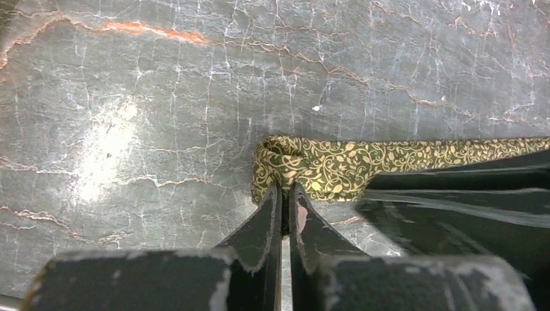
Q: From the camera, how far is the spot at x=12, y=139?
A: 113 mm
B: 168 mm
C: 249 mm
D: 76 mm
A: B
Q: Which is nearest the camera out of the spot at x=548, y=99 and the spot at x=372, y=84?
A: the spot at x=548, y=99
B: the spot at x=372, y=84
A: B
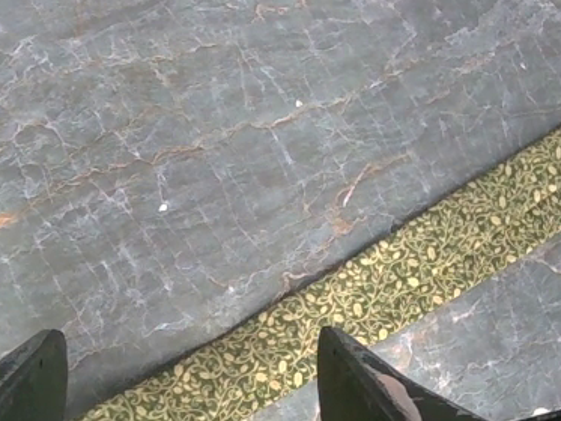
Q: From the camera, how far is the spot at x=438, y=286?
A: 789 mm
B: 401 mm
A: B
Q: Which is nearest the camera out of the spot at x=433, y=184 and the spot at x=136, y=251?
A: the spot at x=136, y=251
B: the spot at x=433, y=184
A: A
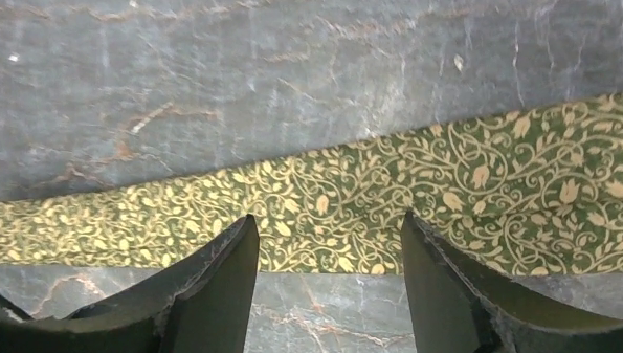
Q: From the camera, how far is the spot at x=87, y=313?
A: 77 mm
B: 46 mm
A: A
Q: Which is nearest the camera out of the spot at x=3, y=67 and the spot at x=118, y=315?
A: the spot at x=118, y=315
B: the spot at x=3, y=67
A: A
